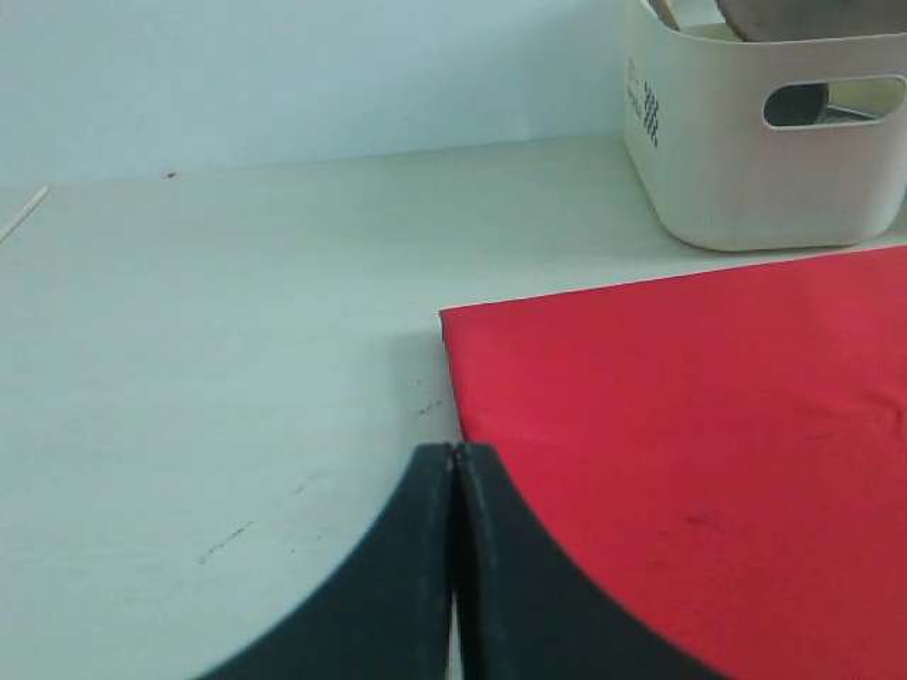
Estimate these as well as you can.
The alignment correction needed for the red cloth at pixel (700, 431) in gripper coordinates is 11.9 cm right and 10.3 cm down.
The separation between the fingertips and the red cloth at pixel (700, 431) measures 25.1 cm.
